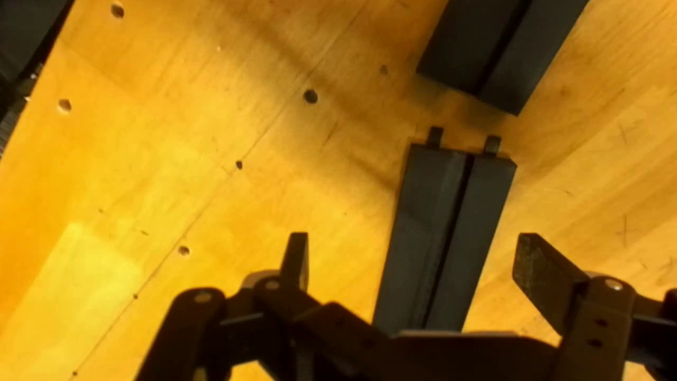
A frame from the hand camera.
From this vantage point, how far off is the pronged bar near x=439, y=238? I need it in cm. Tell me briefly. 26.5 cm.
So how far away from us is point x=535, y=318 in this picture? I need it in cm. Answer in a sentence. It's about 28.3 cm away.
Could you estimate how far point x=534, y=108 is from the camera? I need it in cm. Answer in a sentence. The camera is 23.1 cm from point x=534, y=108.
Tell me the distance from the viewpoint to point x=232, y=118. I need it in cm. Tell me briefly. Around 25.9 cm.
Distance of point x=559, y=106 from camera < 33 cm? yes
